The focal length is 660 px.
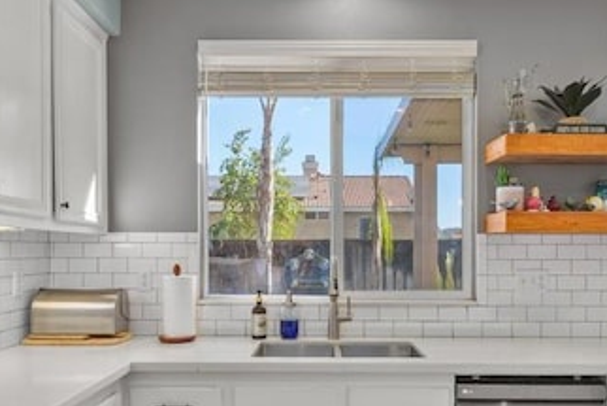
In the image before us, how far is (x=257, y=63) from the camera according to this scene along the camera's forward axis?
3.28 metres

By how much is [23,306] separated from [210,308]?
0.80 m

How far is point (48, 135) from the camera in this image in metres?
2.59

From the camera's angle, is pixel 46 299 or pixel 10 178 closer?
pixel 10 178

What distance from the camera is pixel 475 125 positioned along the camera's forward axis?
10.5 feet

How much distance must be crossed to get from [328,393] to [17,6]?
5.72 ft

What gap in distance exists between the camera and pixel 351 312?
3.14m

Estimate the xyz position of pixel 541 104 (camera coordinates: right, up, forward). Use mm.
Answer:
(1160, 474, 3146)

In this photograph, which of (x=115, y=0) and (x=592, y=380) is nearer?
(x=592, y=380)

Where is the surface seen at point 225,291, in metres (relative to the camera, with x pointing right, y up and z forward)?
(-0.38, -0.44, 3.29)

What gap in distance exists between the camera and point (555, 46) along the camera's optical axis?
10.4 feet

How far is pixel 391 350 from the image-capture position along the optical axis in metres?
3.02

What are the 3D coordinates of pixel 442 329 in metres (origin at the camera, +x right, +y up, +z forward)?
(0.67, -0.61, 3.11)

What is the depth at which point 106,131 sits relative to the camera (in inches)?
128

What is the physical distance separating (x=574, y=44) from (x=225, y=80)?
1.70 meters

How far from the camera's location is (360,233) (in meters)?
3.28

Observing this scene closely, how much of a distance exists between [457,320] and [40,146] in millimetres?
1957

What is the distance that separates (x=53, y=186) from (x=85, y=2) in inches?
30.9

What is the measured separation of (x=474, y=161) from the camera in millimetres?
3186

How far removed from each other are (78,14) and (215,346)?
1509 millimetres
